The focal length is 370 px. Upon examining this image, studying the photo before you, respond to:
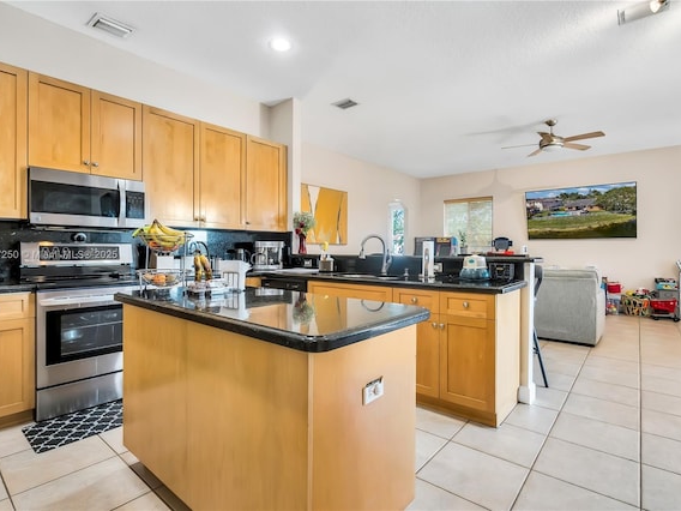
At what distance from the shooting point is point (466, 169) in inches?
308

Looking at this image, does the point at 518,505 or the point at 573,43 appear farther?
the point at 573,43

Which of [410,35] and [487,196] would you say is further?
[487,196]

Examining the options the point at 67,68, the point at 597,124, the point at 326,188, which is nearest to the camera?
the point at 67,68

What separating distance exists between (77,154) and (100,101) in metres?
0.47

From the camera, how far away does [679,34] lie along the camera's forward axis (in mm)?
2935

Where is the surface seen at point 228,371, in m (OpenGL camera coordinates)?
(-0.38, -0.40, -1.27)

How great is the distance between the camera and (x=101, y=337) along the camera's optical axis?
2720 millimetres

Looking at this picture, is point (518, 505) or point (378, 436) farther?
point (518, 505)

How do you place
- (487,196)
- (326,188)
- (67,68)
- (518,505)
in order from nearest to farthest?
(518,505) < (67,68) < (326,188) < (487,196)

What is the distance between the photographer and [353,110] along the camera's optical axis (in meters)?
4.63

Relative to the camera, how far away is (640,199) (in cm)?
622

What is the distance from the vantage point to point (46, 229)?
9.50 ft

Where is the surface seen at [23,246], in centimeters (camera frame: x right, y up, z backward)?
(-232, 7, -275)

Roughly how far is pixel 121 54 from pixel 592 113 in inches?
208

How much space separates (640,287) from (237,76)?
23.1ft

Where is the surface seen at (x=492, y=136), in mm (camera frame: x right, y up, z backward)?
(2308, 1811, -5544)

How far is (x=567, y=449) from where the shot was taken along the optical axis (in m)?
2.06

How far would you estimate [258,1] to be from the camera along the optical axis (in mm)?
2638

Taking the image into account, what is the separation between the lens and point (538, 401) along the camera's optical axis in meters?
2.72

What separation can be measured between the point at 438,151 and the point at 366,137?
155cm

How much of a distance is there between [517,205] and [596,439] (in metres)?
6.09

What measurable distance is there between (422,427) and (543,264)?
6008 millimetres
